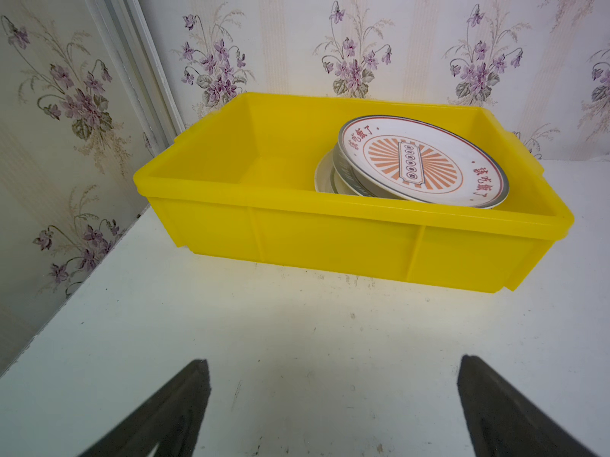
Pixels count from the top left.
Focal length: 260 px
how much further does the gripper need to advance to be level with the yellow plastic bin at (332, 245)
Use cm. 14.2 cm.
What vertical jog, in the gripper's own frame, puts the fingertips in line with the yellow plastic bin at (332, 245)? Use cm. Down 3.3 cm.
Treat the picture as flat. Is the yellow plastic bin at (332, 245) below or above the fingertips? Above.
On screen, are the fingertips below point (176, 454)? No.
